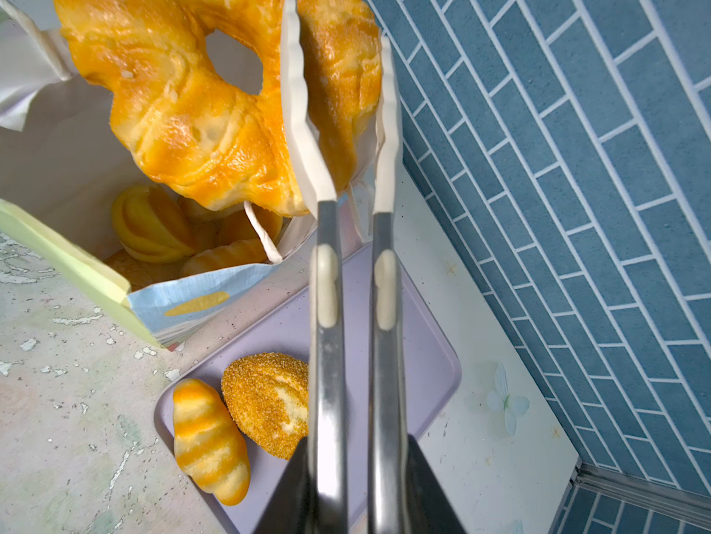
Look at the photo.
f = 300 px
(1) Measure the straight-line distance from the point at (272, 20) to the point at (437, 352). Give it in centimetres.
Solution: 48 centimetres.
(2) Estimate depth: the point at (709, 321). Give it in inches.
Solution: 15 inches.
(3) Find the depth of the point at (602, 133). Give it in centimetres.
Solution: 37 centimetres.
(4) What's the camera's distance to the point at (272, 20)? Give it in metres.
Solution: 0.14 metres.
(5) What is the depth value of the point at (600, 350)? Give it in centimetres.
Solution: 50 centimetres.
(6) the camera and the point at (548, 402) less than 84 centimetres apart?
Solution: Yes.
